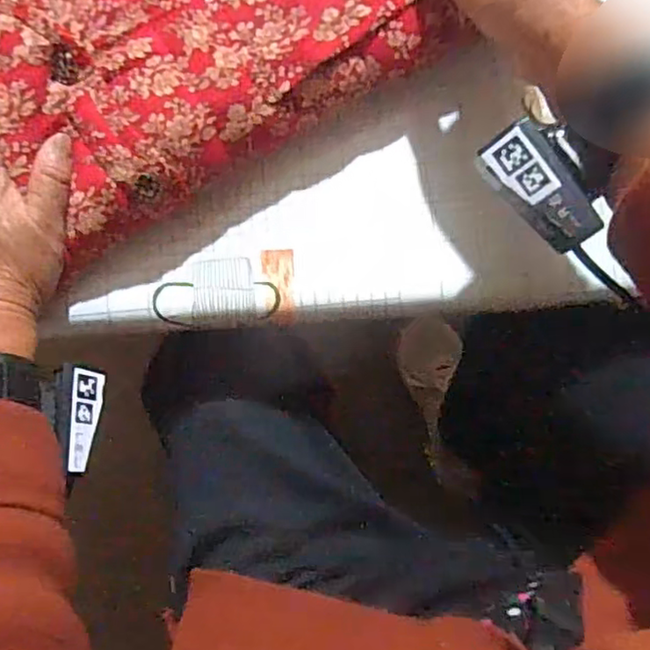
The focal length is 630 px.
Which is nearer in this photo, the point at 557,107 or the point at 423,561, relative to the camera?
the point at 557,107

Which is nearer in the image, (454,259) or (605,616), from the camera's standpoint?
(605,616)

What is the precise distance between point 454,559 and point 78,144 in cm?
35.7

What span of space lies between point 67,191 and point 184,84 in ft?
0.315

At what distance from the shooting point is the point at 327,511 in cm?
44.8

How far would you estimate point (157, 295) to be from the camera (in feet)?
1.345

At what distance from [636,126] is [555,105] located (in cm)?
4.0

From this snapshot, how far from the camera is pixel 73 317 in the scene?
405 mm

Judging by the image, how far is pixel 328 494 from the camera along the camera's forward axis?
454 millimetres

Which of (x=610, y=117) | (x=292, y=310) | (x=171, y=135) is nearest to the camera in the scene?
(x=610, y=117)

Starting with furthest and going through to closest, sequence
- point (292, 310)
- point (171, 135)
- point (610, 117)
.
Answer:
point (292, 310), point (171, 135), point (610, 117)

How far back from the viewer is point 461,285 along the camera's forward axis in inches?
16.37

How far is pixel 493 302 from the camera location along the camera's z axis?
41.9 centimetres

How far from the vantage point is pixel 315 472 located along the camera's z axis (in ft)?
1.527

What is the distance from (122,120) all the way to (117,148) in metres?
0.019

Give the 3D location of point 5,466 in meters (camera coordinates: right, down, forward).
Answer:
(-0.153, 0.068, 0.286)

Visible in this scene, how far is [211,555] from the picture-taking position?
43.1cm

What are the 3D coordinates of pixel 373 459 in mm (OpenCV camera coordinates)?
(33, 100, 459)

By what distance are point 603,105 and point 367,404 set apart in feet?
0.823

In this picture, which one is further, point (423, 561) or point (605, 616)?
point (423, 561)

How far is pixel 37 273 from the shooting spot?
36.2 centimetres

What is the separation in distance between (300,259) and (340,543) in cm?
19.7

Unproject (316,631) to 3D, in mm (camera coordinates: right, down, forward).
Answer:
(-7, 185, 373)
